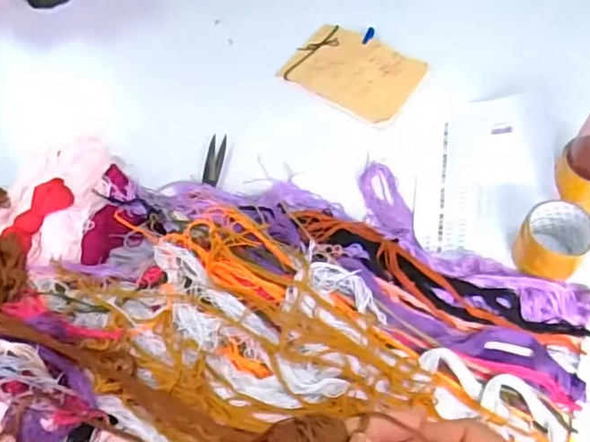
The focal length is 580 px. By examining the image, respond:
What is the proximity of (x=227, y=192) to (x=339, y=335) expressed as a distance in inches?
11.31

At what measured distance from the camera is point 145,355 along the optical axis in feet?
2.241

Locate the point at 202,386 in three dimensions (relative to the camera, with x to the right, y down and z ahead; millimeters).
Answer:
(-104, 187, 657)

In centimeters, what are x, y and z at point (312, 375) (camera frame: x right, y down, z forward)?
(2.0, 17.5, 65.2)

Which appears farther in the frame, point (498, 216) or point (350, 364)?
point (498, 216)

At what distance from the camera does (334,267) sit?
0.694 metres

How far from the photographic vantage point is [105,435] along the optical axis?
0.671 metres

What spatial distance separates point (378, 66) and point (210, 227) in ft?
1.336

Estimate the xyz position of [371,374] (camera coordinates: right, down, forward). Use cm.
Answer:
(8.7, 17.4, 64.7)

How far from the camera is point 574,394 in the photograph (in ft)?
2.122

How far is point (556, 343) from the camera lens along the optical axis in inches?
26.82

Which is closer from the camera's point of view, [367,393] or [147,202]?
[367,393]

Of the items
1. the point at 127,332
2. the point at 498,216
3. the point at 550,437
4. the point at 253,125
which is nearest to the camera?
the point at 550,437

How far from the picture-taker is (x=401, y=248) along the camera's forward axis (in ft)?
2.383

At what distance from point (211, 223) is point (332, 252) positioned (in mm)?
167

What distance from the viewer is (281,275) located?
699 millimetres

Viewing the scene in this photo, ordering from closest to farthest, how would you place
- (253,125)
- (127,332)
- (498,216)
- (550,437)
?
(550,437) → (127,332) → (498,216) → (253,125)

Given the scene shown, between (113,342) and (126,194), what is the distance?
22.4cm

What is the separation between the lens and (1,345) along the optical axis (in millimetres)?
634

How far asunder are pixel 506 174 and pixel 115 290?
570 millimetres

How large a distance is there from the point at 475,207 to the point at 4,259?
0.620 meters

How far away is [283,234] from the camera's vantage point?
0.746 metres

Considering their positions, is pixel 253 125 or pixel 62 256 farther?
pixel 253 125
